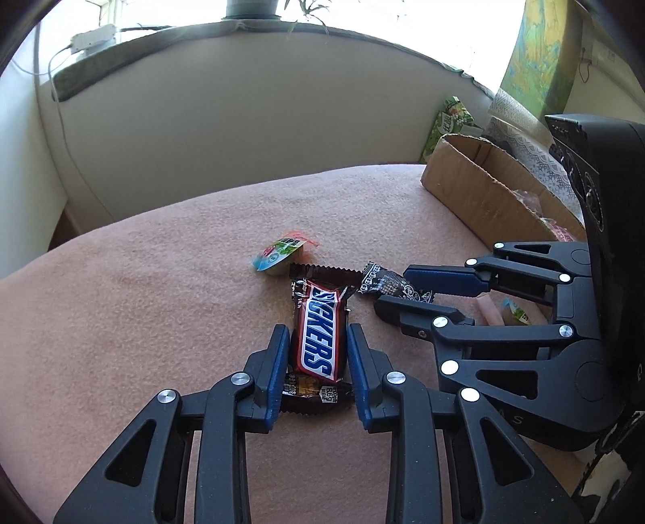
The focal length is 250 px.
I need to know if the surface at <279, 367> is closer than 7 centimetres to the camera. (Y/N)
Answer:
N
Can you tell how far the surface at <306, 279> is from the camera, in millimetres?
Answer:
142 millimetres
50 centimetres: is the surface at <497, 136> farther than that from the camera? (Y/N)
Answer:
Y
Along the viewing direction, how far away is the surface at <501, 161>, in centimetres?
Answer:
26.5 centimetres
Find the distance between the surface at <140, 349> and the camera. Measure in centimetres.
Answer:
10.8 centimetres
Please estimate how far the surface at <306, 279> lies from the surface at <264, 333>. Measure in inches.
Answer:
1.5 inches
